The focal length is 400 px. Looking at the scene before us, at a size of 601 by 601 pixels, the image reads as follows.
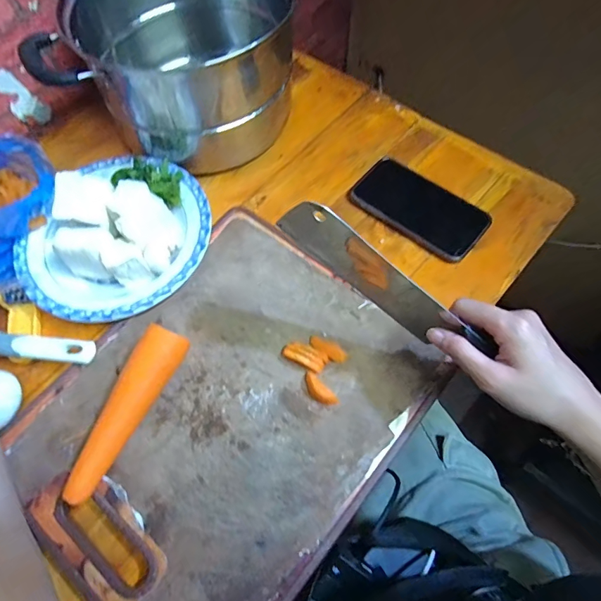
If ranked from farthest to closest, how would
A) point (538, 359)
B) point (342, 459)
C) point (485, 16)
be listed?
point (485, 16) → point (342, 459) → point (538, 359)

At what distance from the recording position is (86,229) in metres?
0.419

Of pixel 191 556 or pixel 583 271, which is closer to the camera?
pixel 191 556

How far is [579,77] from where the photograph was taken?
752 millimetres

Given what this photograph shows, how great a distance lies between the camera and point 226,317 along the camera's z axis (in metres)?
0.408

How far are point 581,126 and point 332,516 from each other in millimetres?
856

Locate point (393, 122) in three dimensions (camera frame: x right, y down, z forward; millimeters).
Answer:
(120, -233, 564)

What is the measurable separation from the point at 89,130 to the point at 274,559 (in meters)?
0.597

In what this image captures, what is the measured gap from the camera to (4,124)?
1.665 feet

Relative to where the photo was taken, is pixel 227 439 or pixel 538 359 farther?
pixel 227 439

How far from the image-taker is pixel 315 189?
0.508m

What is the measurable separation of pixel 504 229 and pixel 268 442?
0.358 metres

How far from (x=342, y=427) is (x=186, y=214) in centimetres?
29.4

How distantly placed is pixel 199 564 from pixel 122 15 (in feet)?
1.849

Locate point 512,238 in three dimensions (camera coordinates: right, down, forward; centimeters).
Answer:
(23.7, -6.6, 47.8)

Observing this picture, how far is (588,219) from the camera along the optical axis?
92.3 centimetres

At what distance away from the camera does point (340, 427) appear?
35.8 centimetres

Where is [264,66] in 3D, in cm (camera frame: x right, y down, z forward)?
(-4.4, -26.6, 48.3)

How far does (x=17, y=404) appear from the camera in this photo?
1.166 feet

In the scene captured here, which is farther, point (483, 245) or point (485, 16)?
point (485, 16)

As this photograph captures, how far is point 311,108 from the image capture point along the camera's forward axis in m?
0.559

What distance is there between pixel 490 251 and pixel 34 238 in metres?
0.518

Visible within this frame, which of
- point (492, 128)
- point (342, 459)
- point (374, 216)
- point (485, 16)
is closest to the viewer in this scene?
point (342, 459)
